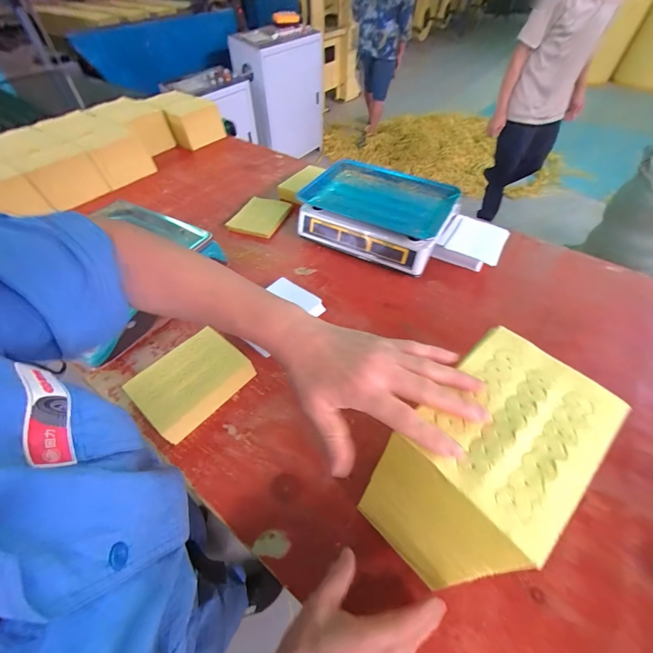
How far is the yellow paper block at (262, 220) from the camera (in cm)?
85.7
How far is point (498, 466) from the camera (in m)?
0.270
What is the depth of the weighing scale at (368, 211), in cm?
81.1
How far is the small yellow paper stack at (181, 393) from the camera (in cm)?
51.7
